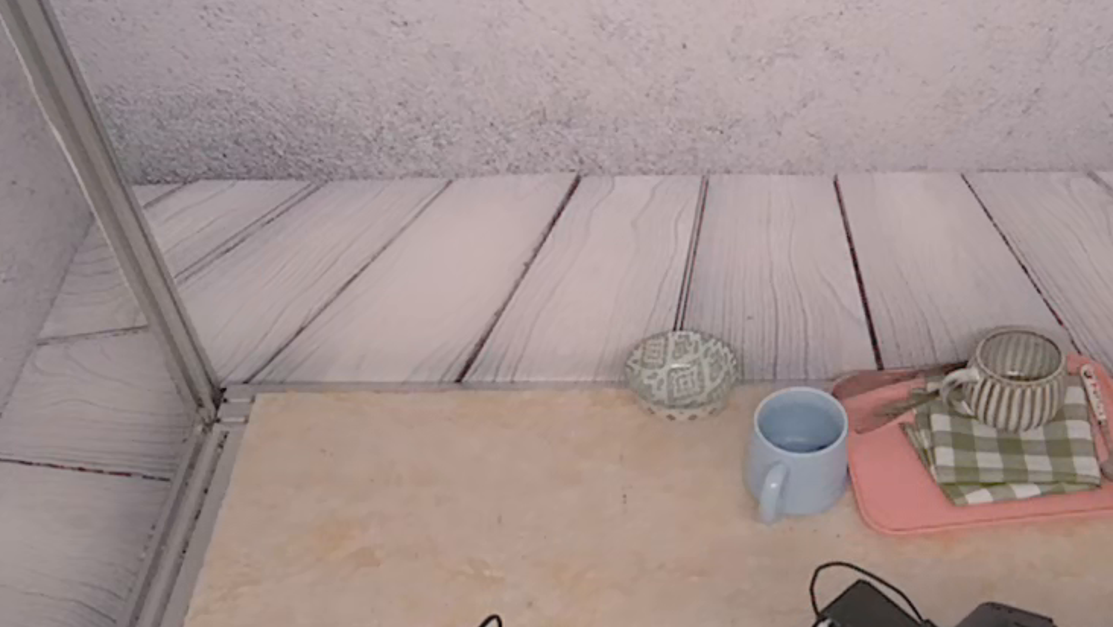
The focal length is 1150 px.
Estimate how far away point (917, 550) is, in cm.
110.7
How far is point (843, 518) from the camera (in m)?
1.122
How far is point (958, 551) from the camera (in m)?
1.098
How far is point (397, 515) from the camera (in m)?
1.131
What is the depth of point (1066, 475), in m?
1.132
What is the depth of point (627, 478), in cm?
116.1
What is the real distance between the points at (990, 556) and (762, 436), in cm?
25.0
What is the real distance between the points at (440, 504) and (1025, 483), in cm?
57.9
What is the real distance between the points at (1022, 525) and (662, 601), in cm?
35.6
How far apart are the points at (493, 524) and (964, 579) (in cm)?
45.7
